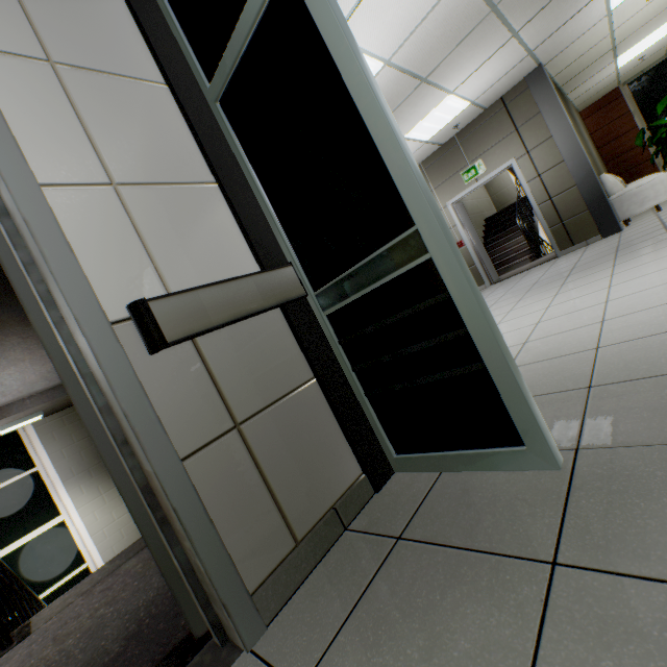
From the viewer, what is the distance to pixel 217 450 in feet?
3.85

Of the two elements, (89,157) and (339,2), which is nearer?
(89,157)

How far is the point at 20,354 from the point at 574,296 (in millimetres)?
5881

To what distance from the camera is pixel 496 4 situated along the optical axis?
3.90m

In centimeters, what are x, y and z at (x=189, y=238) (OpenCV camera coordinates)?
(-59, -39, 136)

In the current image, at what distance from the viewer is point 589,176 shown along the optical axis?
5973 millimetres

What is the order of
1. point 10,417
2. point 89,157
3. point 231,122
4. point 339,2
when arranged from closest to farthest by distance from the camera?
point 89,157 < point 231,122 < point 339,2 < point 10,417

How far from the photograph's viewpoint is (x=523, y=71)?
19.2 feet

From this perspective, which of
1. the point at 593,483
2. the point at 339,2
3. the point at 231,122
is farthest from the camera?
the point at 339,2

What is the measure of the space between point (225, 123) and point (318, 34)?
24.3 inches

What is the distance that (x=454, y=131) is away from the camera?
698 centimetres

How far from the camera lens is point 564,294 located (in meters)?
3.48

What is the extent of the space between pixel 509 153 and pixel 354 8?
193 inches

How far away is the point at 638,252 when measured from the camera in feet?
12.1

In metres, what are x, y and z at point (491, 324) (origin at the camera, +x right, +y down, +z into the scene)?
(0.54, -0.03, 1.13)

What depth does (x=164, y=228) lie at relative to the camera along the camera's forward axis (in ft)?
4.28

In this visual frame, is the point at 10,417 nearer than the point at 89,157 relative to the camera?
No

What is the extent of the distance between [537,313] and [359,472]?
2.70m

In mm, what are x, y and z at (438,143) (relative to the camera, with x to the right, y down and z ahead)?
(2255, -4095, 7180)

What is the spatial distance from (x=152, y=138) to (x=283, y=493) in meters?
1.55

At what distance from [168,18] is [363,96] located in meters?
1.23

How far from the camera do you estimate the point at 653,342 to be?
164cm

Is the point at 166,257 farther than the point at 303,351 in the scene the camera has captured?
No
